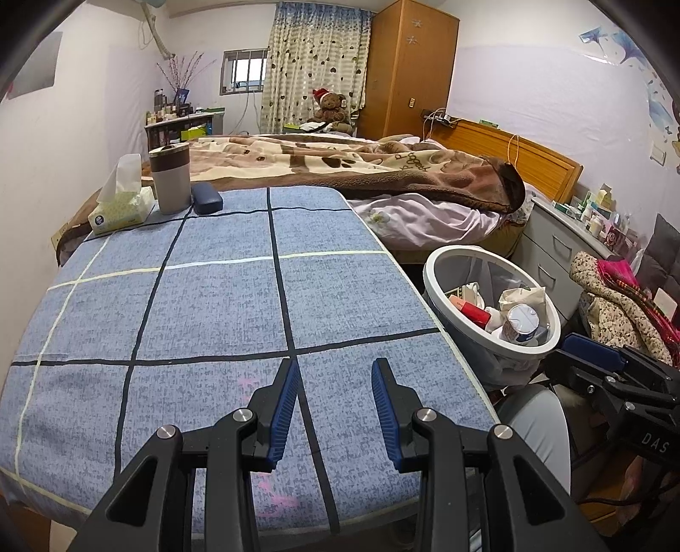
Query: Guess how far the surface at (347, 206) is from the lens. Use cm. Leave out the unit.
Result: 51
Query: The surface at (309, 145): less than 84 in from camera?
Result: Yes
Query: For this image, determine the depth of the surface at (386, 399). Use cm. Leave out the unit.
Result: 9
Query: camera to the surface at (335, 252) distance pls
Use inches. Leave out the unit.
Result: 14
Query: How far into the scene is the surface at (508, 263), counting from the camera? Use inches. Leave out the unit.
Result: 16
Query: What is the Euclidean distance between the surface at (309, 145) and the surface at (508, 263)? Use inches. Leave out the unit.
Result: 51
